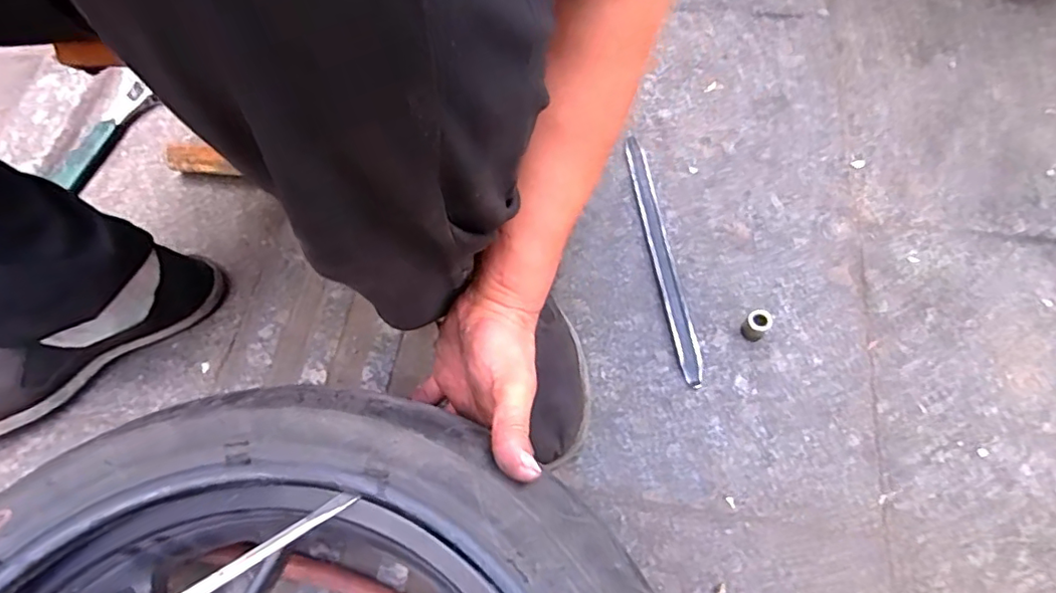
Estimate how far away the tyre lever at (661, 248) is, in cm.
57.7
